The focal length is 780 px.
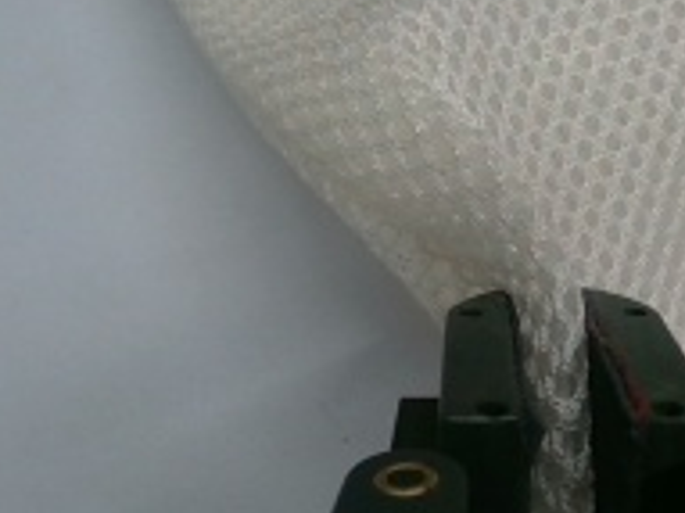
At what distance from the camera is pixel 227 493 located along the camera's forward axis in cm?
11.8

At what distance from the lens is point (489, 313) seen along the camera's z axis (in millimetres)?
96

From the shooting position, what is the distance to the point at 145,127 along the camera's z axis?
0.507 ft

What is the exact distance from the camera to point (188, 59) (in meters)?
0.162

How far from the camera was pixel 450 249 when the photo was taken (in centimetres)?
11.1

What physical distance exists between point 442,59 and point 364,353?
0.048 m

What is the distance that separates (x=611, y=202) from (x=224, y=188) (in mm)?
69

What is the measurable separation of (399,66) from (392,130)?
0.037 ft

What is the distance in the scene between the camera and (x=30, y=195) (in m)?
0.147

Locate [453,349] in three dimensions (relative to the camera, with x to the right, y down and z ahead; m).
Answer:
(0.013, 0.011, 0.087)

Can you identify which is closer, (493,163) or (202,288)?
(493,163)

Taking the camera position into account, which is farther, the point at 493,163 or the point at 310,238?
the point at 310,238

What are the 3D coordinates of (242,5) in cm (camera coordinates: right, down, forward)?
(-1.8, -4.7, 15.4)

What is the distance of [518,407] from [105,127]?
4.20 inches

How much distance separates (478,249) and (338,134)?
0.027 m

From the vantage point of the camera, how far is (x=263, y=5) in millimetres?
153

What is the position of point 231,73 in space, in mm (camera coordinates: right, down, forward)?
(-19, -32, 145)

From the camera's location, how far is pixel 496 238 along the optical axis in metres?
0.104

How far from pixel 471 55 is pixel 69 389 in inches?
3.18

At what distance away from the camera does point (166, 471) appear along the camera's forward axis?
4.72 inches

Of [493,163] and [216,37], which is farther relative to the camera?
[216,37]
